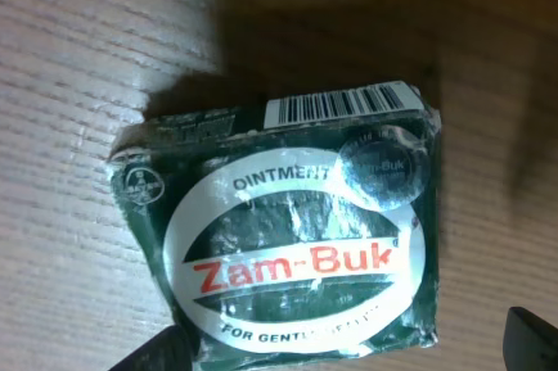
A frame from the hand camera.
Straight-line range from the fingertips to the small green packet: 0.040m.
